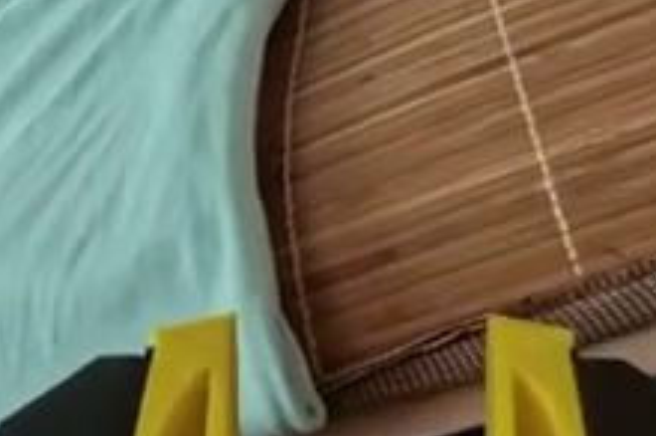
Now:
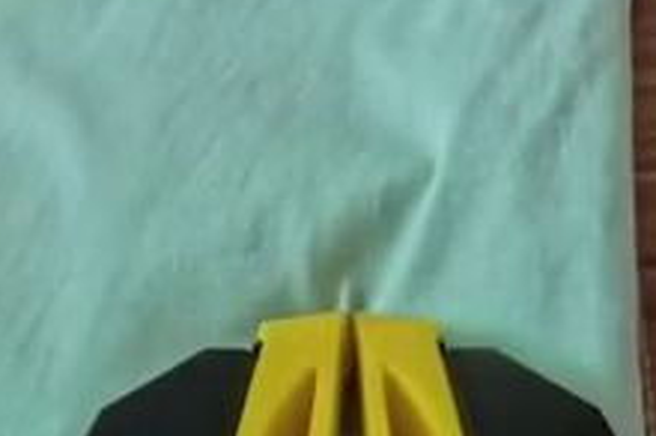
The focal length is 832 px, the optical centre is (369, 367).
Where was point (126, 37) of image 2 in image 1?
[3, 112]
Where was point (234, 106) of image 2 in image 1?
[58, 136]
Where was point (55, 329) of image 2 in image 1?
out of view
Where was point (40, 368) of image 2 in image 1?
out of view
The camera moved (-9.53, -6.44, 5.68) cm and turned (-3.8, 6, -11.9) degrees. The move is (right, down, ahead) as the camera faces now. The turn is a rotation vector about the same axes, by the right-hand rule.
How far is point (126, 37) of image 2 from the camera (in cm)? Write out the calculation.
Match in image 1: (3, 112)
Lens distortion: too large to triangulate
Depth: about 29.3 cm
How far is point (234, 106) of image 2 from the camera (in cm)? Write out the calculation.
Match in image 1: (58, 136)
Lens distortion: too large to triangulate
Depth: about 24.4 cm
